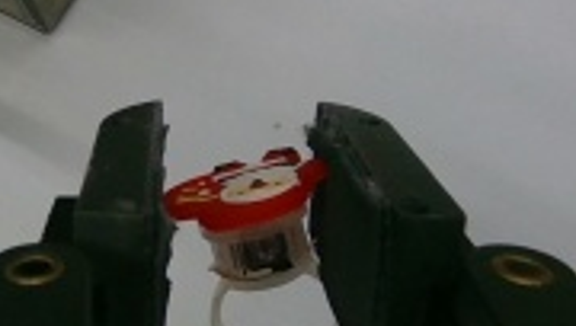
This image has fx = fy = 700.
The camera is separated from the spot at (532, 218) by 22.4 cm.
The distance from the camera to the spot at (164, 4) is 23.6 cm.
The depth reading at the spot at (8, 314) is 6.2 cm.
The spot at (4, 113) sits 22.2 cm from the camera.
